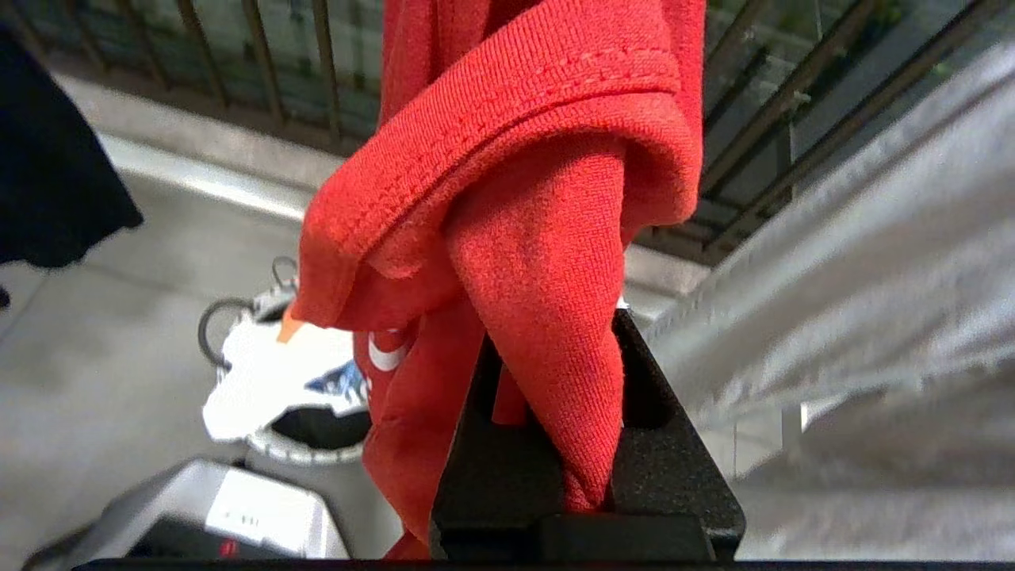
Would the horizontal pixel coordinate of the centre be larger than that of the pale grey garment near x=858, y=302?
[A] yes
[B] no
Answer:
B
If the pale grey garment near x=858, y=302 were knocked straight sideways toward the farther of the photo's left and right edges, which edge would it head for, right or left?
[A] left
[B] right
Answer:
A
